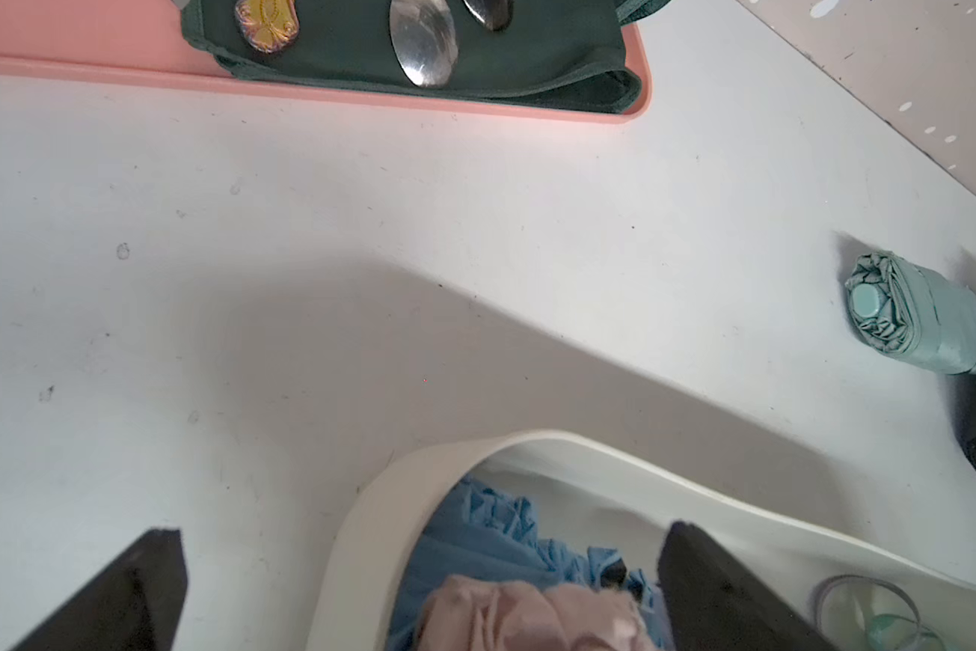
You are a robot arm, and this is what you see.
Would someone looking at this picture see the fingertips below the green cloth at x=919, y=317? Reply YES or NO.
YES.
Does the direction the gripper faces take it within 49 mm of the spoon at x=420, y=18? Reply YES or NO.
NO.
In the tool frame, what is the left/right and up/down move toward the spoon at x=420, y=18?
Left by 2 mm, up by 77 mm.
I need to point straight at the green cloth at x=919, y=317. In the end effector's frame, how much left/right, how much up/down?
Right by 334 mm, down by 96 mm.
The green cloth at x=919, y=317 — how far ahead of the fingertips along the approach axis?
224 mm.
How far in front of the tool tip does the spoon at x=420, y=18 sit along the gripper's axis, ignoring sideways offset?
208 mm.
